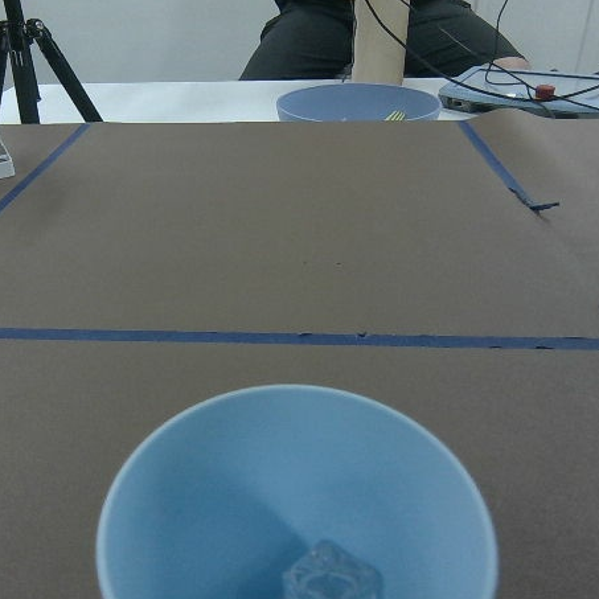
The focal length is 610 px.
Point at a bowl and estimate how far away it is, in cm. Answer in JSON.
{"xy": [262, 472], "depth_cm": 16.1}
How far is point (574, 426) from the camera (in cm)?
26.0
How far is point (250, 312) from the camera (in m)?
0.34
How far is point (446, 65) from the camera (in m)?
1.35
